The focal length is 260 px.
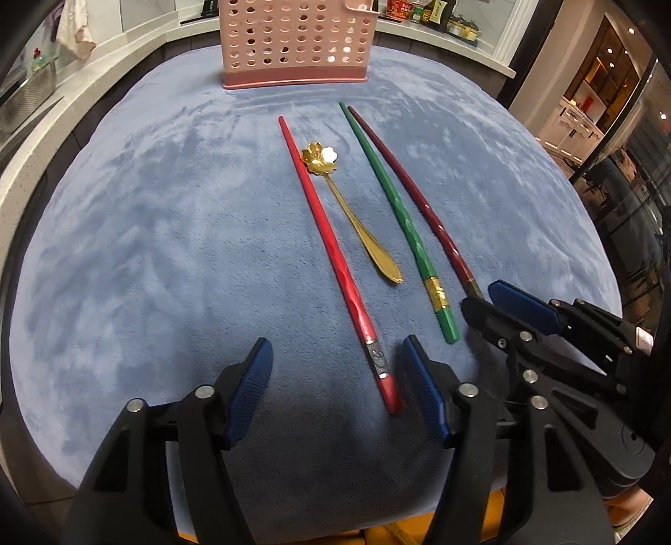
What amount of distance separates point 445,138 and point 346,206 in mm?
156

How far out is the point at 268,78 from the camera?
9.31 inches

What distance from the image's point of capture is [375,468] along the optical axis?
0.323ft

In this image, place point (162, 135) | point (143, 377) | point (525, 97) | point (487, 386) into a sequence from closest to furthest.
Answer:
point (143, 377)
point (487, 386)
point (162, 135)
point (525, 97)

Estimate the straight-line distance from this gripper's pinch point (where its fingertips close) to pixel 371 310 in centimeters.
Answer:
2.5

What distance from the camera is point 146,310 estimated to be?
116mm

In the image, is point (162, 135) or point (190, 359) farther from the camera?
point (162, 135)

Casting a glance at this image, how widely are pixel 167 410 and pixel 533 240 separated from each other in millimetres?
270

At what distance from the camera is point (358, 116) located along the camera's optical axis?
217mm

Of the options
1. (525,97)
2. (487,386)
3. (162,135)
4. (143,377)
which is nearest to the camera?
(143,377)

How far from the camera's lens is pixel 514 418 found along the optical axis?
2.54 inches

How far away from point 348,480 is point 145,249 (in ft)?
0.57

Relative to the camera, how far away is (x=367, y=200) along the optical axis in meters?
0.17

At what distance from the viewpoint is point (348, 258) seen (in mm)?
147

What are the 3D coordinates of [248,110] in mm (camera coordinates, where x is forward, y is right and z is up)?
(206, -85, 158)

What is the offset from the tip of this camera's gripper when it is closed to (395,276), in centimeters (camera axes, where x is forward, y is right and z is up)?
(1.1, 3.4, 3.2)

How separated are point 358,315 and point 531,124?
269.2cm

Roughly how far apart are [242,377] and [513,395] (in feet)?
0.36

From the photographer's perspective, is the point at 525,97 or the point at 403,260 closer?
the point at 403,260

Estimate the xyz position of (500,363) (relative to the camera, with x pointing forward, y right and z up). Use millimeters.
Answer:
(129, 102, -57)

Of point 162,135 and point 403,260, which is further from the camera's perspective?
point 162,135

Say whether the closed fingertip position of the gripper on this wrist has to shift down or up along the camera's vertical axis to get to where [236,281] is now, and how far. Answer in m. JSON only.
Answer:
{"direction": "up", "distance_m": 0.029}

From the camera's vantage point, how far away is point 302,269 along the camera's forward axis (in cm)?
14.1

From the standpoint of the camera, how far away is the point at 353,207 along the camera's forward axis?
0.17m

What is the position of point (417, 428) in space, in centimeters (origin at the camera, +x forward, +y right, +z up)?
(11.0, 4.2, -8.0)

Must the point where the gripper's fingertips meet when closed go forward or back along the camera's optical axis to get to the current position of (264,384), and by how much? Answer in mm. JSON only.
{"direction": "back", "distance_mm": 27}

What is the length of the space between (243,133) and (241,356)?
0.18m
